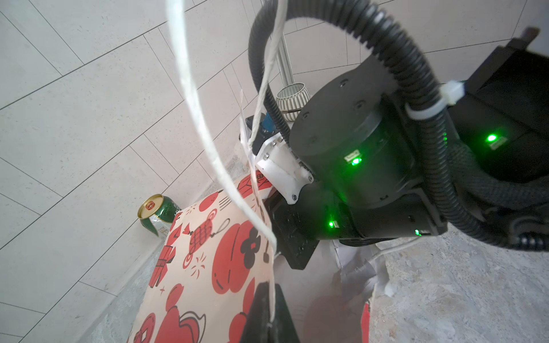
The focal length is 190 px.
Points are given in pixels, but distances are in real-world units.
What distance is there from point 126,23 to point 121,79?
9.8cm

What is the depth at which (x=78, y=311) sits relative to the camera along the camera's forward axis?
38.1 centimetres

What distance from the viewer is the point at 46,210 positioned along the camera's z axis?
0.326 meters

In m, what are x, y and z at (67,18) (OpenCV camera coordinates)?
(-0.317, -0.246, 0.306)

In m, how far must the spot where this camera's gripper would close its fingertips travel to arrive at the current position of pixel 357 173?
0.072

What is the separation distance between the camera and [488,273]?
0.223 meters

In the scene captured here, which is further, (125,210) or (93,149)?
(125,210)

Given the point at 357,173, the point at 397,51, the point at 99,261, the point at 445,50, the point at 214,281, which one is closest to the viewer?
the point at 397,51

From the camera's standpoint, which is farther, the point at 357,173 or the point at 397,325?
the point at 397,325

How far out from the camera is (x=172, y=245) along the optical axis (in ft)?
0.719

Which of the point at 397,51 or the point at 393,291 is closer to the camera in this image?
the point at 397,51

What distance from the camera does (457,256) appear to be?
243 millimetres

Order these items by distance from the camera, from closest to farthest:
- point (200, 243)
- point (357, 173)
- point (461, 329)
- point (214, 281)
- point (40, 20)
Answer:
point (357, 173) → point (214, 281) → point (200, 243) → point (461, 329) → point (40, 20)

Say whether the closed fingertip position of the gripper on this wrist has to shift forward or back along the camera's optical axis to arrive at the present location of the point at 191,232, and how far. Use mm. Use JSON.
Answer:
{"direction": "forward", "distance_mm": 112}

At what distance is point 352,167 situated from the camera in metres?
0.094

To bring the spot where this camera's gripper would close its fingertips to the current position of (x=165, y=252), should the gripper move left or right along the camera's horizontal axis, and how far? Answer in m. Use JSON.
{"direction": "left", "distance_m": 0.115}

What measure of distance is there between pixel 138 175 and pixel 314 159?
0.449 metres

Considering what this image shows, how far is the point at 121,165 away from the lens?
0.399m

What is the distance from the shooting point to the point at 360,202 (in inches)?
4.16

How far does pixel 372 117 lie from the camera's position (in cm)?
8.6

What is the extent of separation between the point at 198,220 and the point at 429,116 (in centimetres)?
20.7

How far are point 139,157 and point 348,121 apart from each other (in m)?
0.459

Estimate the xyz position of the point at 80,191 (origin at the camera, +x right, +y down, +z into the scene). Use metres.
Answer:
(-0.346, 0.016, 0.356)

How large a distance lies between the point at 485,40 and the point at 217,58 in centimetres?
64.8

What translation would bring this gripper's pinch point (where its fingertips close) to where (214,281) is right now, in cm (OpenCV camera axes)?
(-3.5, 1.5, 4.0)

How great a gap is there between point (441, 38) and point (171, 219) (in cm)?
75.0

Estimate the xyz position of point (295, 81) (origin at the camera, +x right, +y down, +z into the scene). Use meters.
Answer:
(0.119, -0.375, 0.761)
